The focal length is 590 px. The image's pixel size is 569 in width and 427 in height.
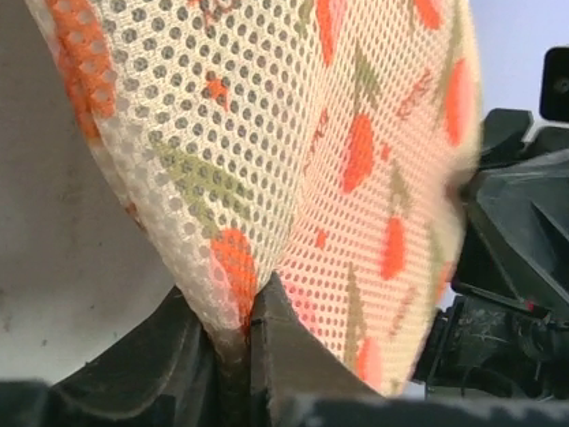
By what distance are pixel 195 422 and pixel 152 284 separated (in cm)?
14.9

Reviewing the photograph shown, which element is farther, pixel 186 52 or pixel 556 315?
pixel 556 315

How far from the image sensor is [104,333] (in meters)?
0.204

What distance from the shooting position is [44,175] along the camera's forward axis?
0.164 metres

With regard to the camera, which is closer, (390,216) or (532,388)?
(390,216)

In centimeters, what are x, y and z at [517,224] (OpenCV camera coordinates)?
(9.0, 0.4, 23.3)

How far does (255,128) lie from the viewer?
0.375 feet

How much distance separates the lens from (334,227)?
169 mm

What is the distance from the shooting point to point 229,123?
10.9 cm

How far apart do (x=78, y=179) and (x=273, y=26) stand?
0.090 meters

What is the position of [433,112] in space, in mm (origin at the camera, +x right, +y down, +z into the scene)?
(51, -35, 205)

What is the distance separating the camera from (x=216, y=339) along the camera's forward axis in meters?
0.105

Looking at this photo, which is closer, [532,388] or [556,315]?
[556,315]

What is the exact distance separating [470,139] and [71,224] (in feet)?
0.490

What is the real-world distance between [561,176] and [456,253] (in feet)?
0.172

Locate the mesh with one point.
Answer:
(269,56)

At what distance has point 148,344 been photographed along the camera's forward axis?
0.092 m

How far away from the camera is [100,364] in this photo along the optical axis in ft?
0.274
